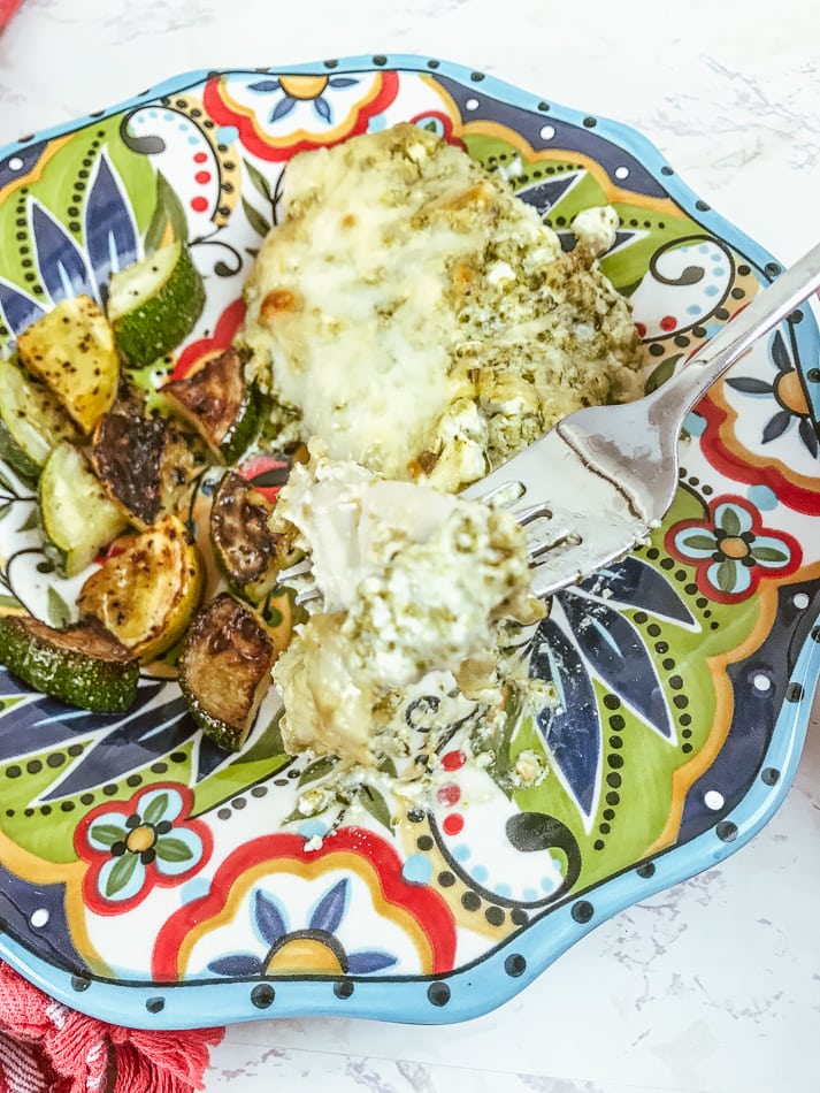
- which farther the spot at (142,874) vs the spot at (100,239): The spot at (100,239).
- estimated depth of the spot at (139,131): 38.6 centimetres.
- the spot at (139,131) to the roasted zucchini slice near (225,670) dist: 15.5 centimetres.
- est. distance the spot at (142,874) to the spot at (100,239): 17.4 centimetres.
- the roasted zucchini slice near (225,670) depth (from camera): 33.1 centimetres.
- camera-to-spot at (153,713) distance: 33.8 centimetres.
